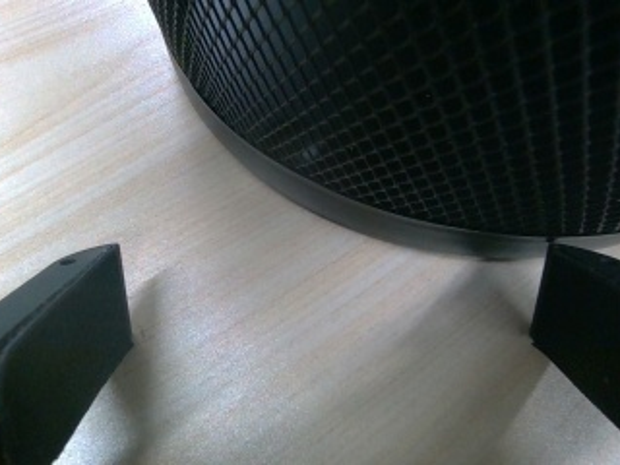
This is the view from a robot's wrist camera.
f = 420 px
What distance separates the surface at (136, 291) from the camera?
Approximately 9.8 centimetres.
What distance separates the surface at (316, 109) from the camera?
Approximately 7.8 centimetres.
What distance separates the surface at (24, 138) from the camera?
Approximately 11.5 centimetres.
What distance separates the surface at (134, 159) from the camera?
Approximately 11.3 centimetres.
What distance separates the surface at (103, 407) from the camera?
Approximately 8.3 centimetres.
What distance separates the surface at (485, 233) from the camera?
Approximately 9.6 centimetres.
